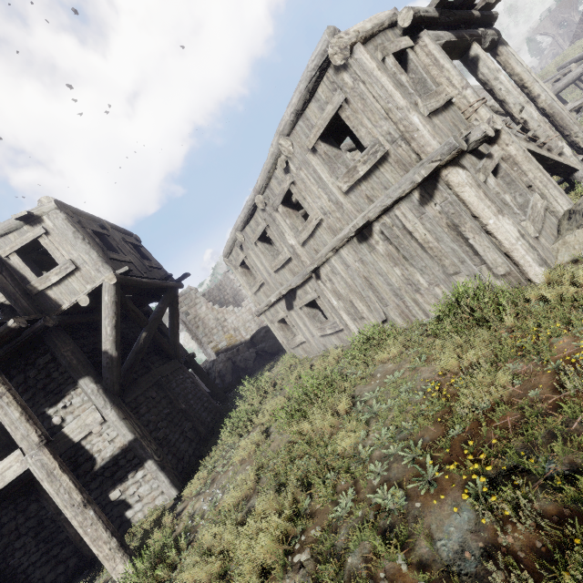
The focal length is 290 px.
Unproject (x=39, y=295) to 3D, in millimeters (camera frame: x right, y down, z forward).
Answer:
(-6994, 114, 8094)

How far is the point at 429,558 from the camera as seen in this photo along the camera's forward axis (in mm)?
2381

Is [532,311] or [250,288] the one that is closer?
[532,311]

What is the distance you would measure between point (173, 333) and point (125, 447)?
540cm

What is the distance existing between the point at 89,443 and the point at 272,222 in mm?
7949

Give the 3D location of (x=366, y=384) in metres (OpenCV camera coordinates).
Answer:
(1.53, 1.90, 5.93)

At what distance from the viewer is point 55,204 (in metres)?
8.14

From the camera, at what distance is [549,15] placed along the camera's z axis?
6125cm

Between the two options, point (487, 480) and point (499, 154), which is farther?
point (499, 154)

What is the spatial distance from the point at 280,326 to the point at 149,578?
817 cm

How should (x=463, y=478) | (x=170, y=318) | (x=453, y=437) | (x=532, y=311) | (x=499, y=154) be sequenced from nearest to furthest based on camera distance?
(x=463, y=478)
(x=453, y=437)
(x=532, y=311)
(x=499, y=154)
(x=170, y=318)

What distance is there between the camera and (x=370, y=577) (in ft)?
8.44

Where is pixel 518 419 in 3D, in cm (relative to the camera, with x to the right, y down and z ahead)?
(217, 122, 278)

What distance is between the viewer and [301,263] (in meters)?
8.97

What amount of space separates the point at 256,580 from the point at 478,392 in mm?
3316

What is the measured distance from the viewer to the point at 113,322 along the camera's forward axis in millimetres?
8086

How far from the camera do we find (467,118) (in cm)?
595

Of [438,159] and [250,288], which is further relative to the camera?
[250,288]

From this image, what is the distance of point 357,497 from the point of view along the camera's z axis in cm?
342

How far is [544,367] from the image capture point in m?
3.29

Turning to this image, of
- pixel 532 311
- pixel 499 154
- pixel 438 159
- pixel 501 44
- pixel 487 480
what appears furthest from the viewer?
pixel 501 44

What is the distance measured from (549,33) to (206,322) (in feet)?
307

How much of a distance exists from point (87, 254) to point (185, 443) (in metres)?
6.42
